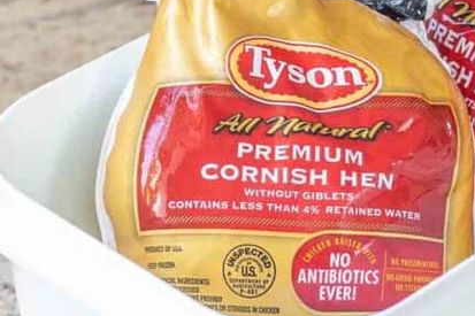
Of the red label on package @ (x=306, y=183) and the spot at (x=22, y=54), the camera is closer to the red label on package @ (x=306, y=183).
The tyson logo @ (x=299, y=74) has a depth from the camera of 113.4 cm.
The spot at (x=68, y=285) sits 108.4 cm from the camera.
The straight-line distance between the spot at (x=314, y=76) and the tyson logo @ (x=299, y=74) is 0.6 cm.
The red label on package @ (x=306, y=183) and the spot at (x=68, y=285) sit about 9.8 cm from each other.
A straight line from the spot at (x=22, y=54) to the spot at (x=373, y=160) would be 35.6 cm long.
